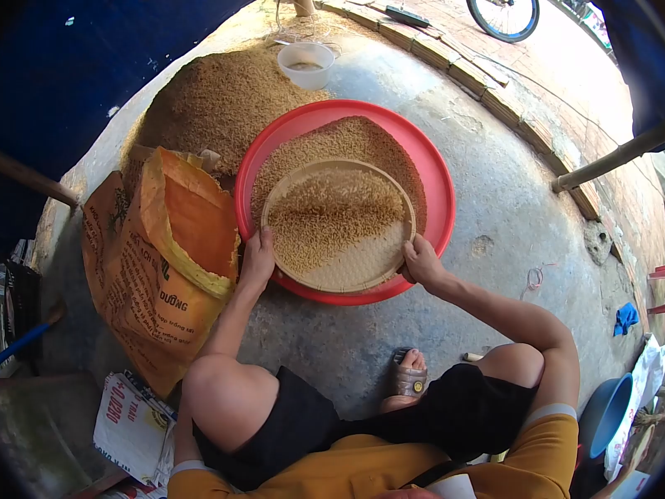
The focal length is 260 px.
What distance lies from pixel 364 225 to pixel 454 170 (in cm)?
43.1

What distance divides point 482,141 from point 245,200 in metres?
0.77

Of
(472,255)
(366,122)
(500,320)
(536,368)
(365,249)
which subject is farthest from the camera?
(472,255)

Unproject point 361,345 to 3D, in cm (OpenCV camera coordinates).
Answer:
(7.0, 22.9, 57.4)

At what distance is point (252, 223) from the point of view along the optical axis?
50.8 cm

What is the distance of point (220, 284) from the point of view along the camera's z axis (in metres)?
0.39

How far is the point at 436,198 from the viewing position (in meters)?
0.54

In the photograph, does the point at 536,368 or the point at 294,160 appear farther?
the point at 294,160

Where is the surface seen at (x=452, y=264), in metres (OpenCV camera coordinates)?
(0.315, 0.039, 0.616)

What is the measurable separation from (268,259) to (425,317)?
0.42 metres

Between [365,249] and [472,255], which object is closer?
[365,249]

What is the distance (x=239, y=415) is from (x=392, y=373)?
43.1 cm

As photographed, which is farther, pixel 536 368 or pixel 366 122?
pixel 366 122

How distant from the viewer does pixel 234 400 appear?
204 mm

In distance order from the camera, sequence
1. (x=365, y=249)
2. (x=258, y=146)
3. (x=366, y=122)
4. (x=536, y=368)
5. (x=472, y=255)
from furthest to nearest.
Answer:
1. (x=472, y=255)
2. (x=366, y=122)
3. (x=258, y=146)
4. (x=365, y=249)
5. (x=536, y=368)

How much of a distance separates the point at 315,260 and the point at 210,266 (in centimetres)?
30.2

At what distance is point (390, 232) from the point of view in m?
0.45

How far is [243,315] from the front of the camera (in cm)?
36.8

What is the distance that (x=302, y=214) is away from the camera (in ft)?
1.44

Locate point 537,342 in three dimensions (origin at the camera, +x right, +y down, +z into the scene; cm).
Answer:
(29.6, 13.4, 26.1)

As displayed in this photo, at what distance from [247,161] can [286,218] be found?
17.5 cm

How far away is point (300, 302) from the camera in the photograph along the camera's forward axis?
59.0cm

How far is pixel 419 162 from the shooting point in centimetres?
57.8
